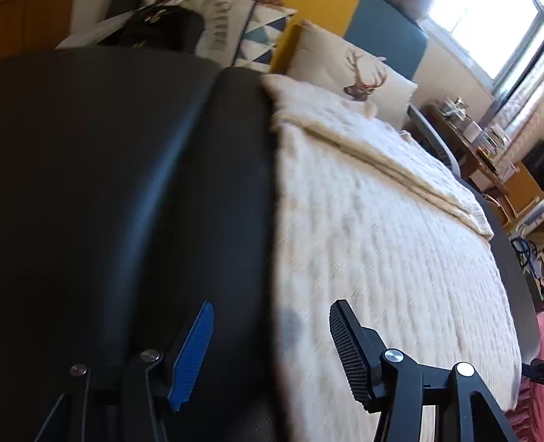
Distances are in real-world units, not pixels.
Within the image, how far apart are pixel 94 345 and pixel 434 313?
0.815ft

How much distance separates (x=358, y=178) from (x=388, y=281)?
4.78 inches

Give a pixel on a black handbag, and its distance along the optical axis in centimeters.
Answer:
[165,29], 51.2 centimeters

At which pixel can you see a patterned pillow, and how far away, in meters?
[231, 31], 0.609 meters

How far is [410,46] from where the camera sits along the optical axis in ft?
2.525

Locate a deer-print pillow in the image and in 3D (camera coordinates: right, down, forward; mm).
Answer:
[352, 77], at (270, -485, 735)

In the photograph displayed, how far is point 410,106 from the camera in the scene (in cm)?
88.6

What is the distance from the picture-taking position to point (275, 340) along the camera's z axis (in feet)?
0.409

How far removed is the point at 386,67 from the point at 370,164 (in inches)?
29.78

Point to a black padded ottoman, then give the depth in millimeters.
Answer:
[85, 194], 148 millimeters

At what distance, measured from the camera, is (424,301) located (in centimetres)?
18.2

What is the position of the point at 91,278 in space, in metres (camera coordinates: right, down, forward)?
(-0.104, 0.031, 0.118)

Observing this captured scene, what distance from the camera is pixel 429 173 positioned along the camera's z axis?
345 millimetres

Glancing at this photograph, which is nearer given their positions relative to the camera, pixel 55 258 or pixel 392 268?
pixel 55 258

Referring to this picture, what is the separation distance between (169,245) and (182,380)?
9.9cm

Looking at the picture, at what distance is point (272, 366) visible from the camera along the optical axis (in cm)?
11.9

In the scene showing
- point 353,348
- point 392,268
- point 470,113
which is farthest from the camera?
point 470,113

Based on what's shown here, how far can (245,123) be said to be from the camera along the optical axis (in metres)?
0.265

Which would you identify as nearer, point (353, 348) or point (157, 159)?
point (353, 348)

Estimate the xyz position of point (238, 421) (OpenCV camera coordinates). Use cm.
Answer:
(-1.6, 9.8, 9.7)

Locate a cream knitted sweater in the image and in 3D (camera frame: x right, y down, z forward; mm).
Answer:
(391, 262), at (99, 33, 194)

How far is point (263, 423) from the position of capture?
0.324 feet
